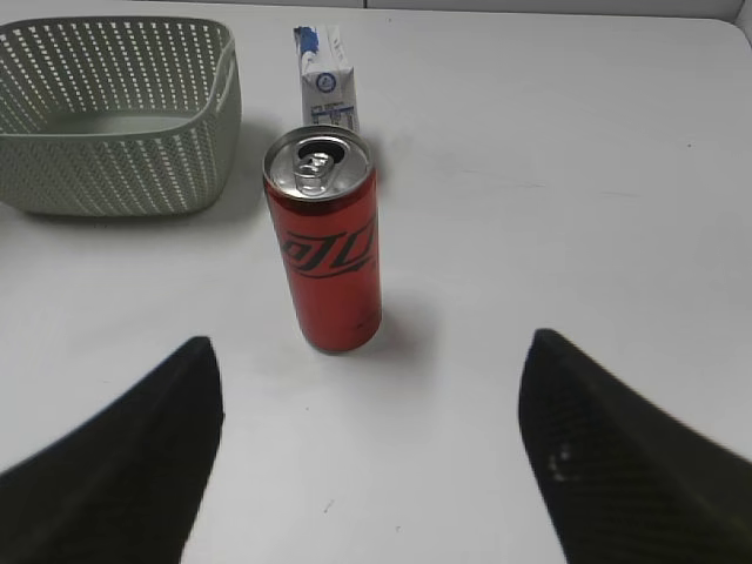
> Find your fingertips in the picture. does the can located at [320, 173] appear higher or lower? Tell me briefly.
The can located at [320, 173] is higher in the picture.
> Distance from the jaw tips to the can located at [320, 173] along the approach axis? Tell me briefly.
15.9cm more.
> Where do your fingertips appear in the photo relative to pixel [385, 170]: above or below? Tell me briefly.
In the photo, the fingertips are below pixel [385, 170].
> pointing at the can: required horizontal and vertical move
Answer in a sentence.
Correction is 2.1cm left and 0.0cm up.
